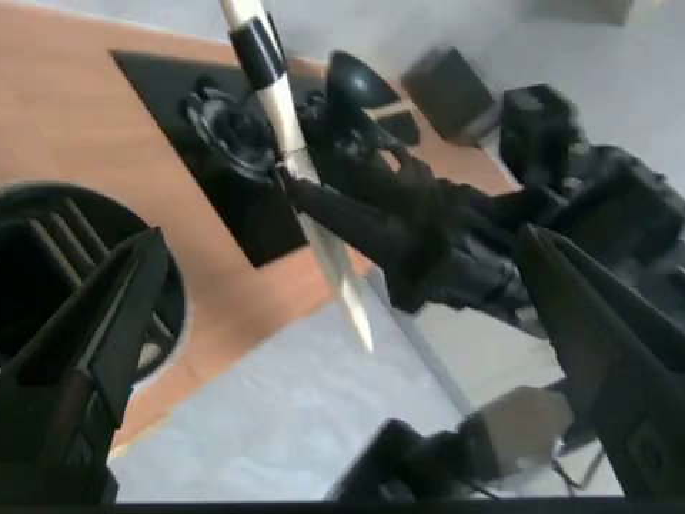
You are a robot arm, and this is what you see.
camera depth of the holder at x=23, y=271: 9.3 inches.
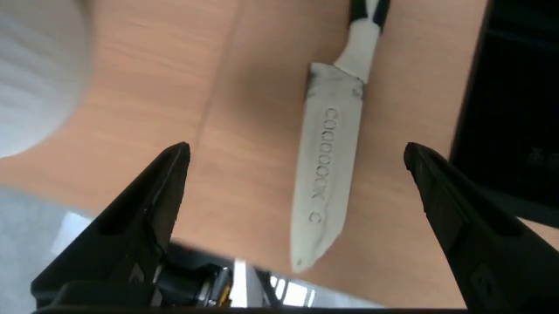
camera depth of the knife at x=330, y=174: 9.1 inches.
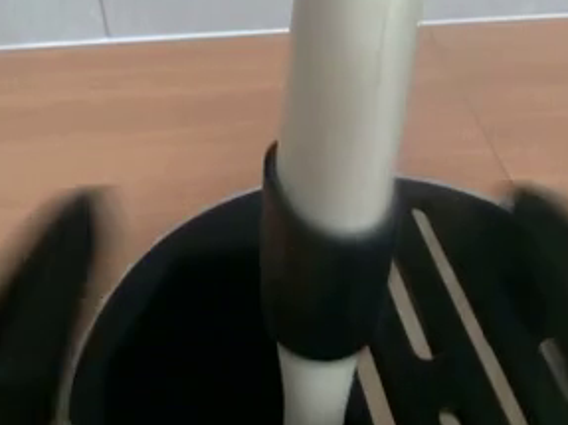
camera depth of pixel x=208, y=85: 22.9 inches.
